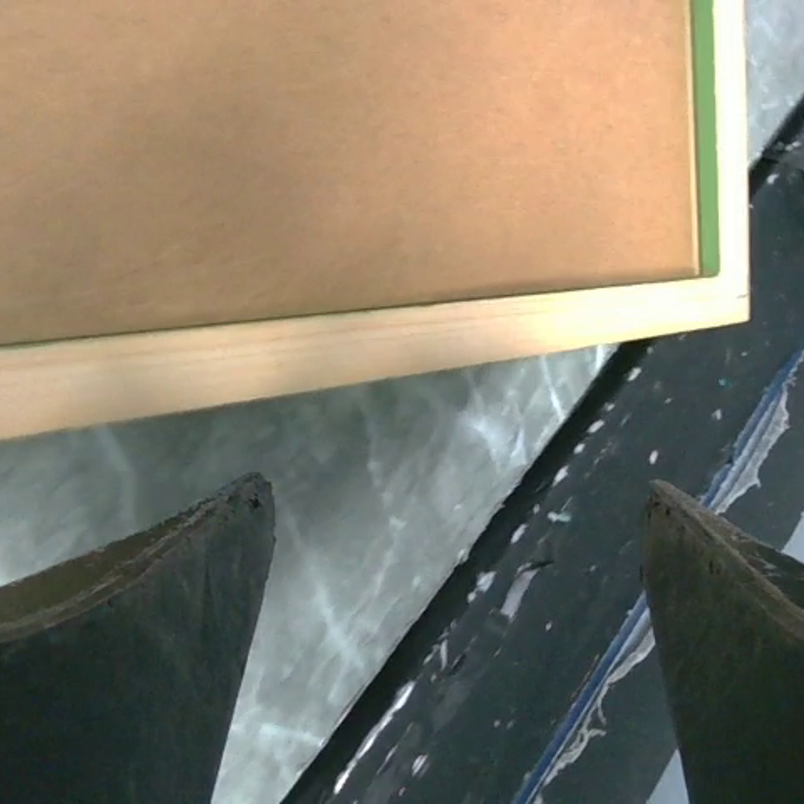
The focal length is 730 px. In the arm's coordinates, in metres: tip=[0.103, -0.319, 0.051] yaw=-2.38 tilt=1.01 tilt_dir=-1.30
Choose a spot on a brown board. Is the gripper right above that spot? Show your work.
Brown board: at (193, 159)
Going straight down, the gripper lands at: (368, 470)
Error right in the picture ~ -0.046 m
Error up in the picture ~ 0.065 m
Picture right, in the arm's axes = (cos(yaw), sin(yaw)) = (cos(-2.38), sin(-2.38)) = (-0.724, -0.690)
Picture up, in the arm's axes = (-sin(yaw), cos(yaw)) = (0.690, -0.724)
Move = error right * picture right + error up * picture up = -0.046 * (-0.724, -0.690) + 0.065 * (0.690, -0.724) = (0.078, -0.015) m
Target = tip + move = (0.103, -0.319) + (0.078, -0.015) = (0.181, -0.334) m
Length of the move = sqrt(0.078**2 + (-0.015)**2) = 0.079 m
Lined up (within 0.02 m)? 0.079 >= 0.02, so no
